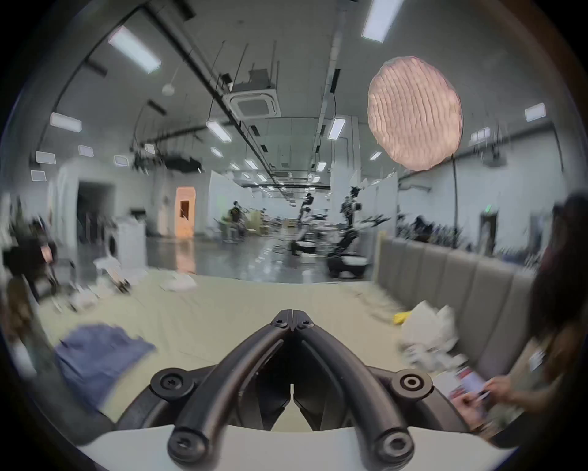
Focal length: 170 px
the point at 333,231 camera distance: 414.8 cm
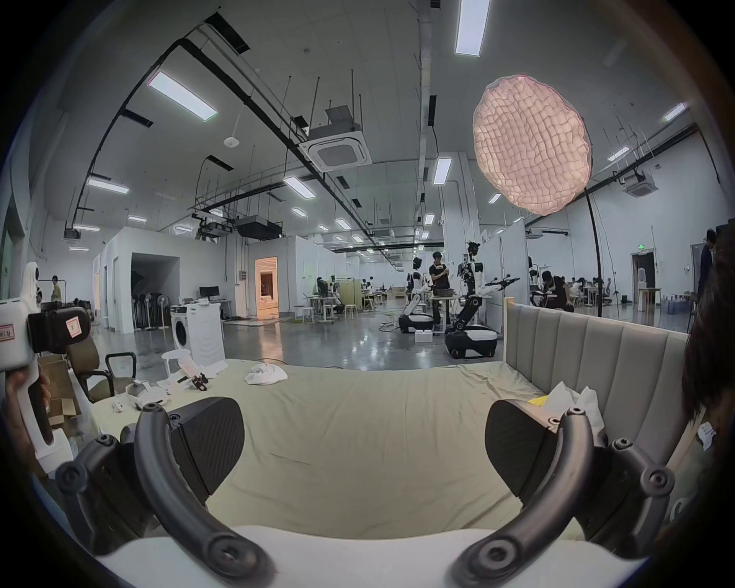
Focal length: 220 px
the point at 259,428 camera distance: 62.2 cm
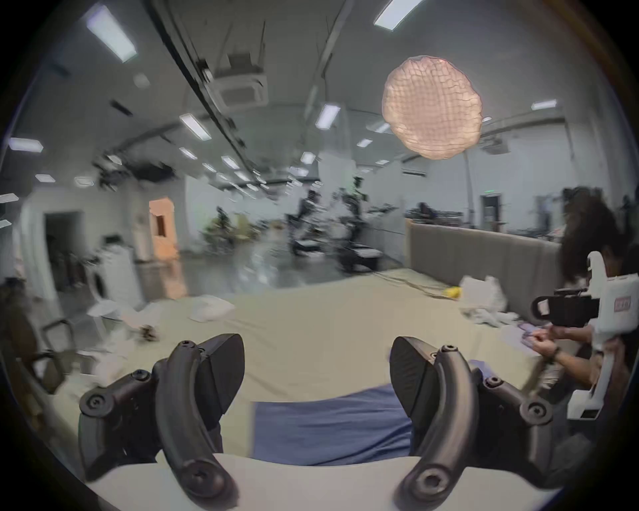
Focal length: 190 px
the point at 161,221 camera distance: 538.7 cm
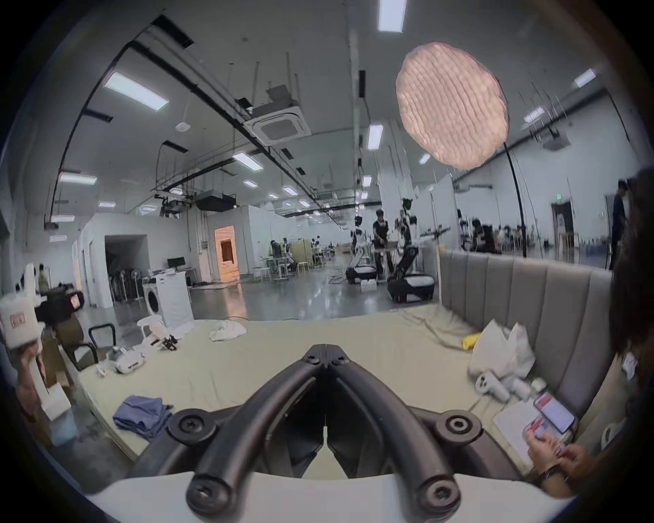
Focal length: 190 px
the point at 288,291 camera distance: 456.9 cm
